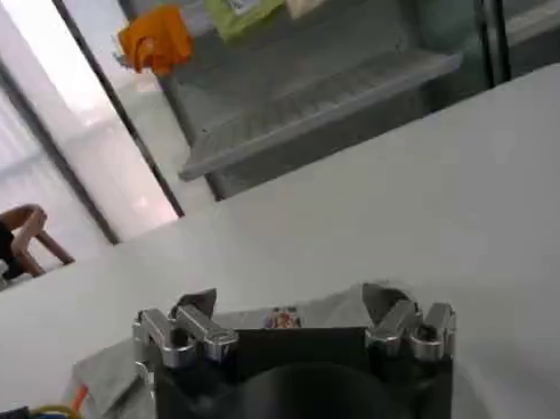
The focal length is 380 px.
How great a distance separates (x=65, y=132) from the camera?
5.847 ft

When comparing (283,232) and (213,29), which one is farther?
(213,29)

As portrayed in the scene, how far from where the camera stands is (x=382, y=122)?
151.2 centimetres

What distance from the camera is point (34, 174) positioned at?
1876 millimetres

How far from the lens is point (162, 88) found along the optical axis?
4.798 ft

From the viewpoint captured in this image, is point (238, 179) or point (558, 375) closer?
point (558, 375)

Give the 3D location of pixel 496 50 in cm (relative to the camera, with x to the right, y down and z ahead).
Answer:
(56.5, -41.4, 98.2)

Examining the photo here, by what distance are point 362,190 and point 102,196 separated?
176.0 cm

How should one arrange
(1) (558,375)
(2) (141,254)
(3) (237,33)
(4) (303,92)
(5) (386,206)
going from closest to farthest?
(1) (558,375)
(5) (386,206)
(2) (141,254)
(3) (237,33)
(4) (303,92)

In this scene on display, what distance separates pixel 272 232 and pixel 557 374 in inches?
12.88

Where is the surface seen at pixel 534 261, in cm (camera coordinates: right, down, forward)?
(19.0, 3.9, 27.9)

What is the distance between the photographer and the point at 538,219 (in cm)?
31.4

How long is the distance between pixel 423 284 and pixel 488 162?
0.200 meters

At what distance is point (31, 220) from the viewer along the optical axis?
1539 millimetres

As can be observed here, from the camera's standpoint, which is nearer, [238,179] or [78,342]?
[78,342]

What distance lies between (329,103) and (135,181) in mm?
1148

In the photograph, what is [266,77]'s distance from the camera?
4.773ft

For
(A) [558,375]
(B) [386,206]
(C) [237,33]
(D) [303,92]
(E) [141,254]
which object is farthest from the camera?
(D) [303,92]

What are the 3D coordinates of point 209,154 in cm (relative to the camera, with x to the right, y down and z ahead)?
(-23.4, -18.2, 125.3)

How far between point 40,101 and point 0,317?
57.04 inches

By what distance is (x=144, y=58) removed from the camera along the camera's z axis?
3.410 ft

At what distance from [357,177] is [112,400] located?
38.1 centimetres

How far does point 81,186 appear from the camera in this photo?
1.881 m
